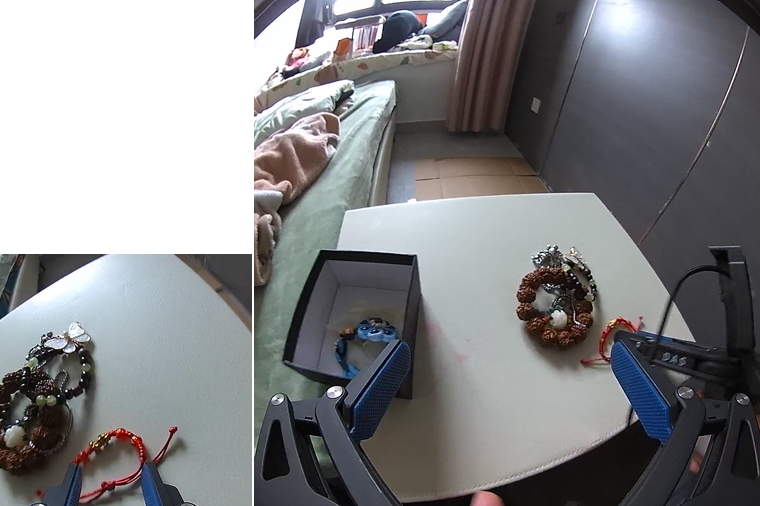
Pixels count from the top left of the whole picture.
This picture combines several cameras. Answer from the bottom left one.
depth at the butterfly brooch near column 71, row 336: 7.4 inches
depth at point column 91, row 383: 6.4 inches
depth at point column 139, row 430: 5.2 inches
